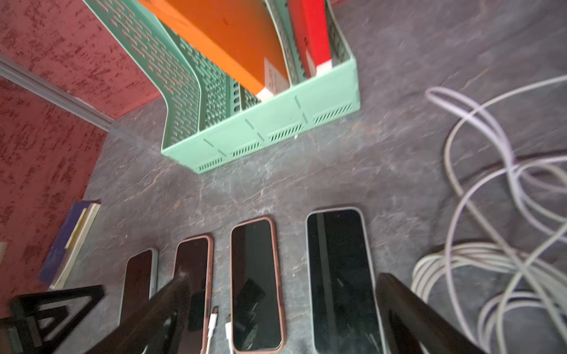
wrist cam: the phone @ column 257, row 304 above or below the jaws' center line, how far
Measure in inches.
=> Go 6.7 inches down.
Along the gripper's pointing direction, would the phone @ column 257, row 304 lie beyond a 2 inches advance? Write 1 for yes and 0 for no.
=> 1
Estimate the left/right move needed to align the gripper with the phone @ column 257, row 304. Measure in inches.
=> Maybe 1.2 inches left.
